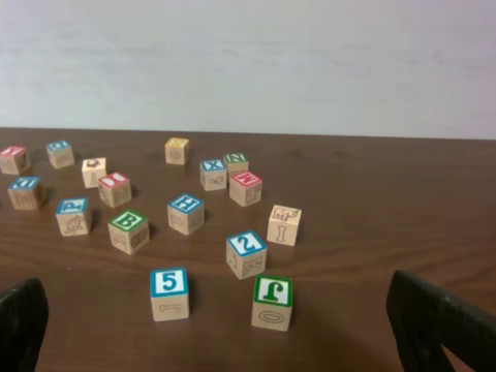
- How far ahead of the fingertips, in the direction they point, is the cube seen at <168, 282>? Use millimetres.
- The cube seen at <168, 282>: 146 millimetres.
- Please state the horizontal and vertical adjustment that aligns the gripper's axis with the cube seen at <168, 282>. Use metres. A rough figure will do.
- Shift 0.04 metres to the left and 0.12 metres down.
